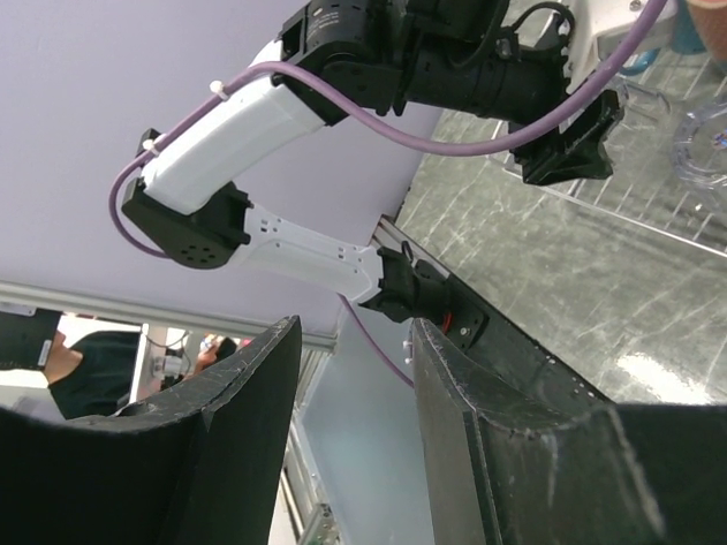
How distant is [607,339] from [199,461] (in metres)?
0.48

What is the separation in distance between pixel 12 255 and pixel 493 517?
2.835 ft

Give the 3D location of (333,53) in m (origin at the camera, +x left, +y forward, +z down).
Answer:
(0.020, 0.297, -0.144)

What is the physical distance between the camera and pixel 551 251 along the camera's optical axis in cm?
54.7

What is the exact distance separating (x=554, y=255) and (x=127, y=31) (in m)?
0.67

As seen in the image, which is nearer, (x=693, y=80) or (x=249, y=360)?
(x=249, y=360)

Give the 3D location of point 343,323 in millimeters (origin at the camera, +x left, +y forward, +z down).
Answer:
(42, 977, 109)

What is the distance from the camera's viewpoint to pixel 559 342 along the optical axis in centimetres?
50.9

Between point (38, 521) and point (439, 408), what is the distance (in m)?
0.07

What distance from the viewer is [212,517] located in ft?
0.24

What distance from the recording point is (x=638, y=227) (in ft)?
1.50

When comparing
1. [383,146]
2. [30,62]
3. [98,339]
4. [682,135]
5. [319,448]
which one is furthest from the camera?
[98,339]

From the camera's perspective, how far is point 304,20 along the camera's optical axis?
0.32 m

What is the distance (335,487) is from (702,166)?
0.78m

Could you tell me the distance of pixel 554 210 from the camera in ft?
1.82

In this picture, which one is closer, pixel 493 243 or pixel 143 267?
pixel 493 243

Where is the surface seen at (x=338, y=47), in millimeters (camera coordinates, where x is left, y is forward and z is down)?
(16, 293, -146)

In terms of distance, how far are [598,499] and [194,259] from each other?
488mm

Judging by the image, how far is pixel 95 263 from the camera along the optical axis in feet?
2.48

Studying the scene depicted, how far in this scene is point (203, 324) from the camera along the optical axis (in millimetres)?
848

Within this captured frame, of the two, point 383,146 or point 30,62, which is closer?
point 30,62

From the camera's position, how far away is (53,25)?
0.62m

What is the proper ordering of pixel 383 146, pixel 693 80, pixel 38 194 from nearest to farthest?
pixel 693 80
pixel 38 194
pixel 383 146
